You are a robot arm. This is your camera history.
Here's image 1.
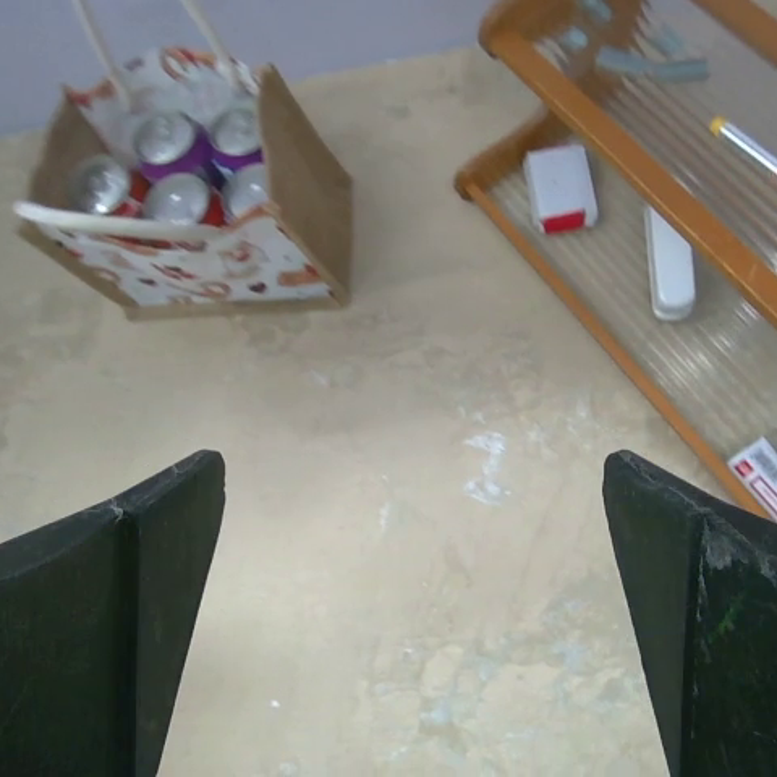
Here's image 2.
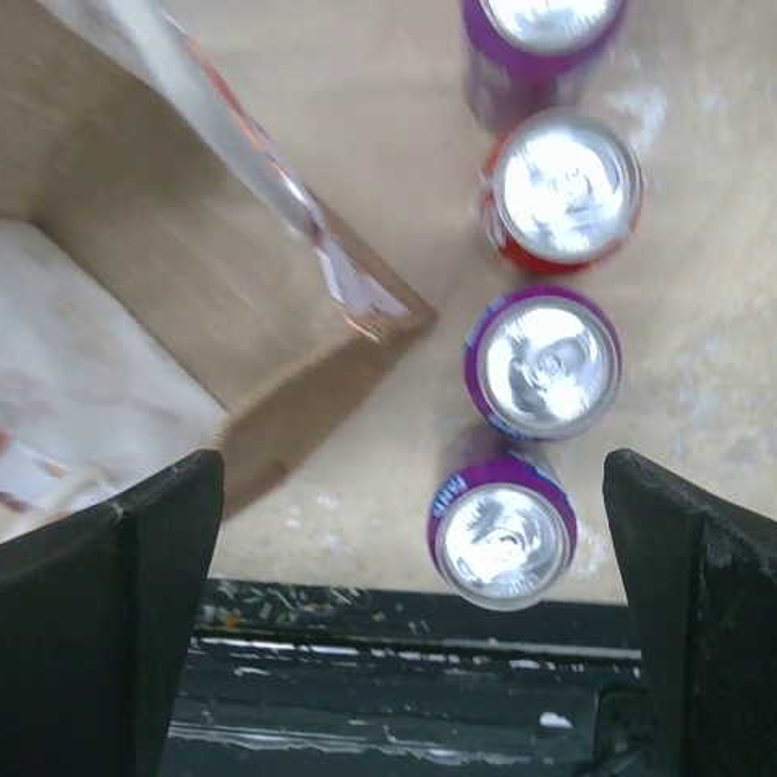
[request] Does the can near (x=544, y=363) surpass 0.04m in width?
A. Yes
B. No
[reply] A. Yes
